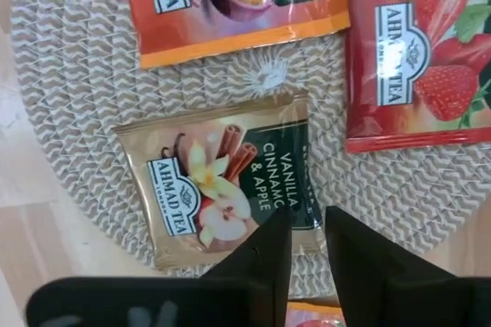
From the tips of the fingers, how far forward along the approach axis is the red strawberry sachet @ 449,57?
0.011 meters
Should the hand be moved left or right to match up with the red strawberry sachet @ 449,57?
right
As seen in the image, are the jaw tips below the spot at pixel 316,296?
no
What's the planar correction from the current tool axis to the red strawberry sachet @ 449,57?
0.047 meters to the right, then 0.055 meters up
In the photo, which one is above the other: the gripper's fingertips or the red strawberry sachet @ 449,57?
the red strawberry sachet @ 449,57
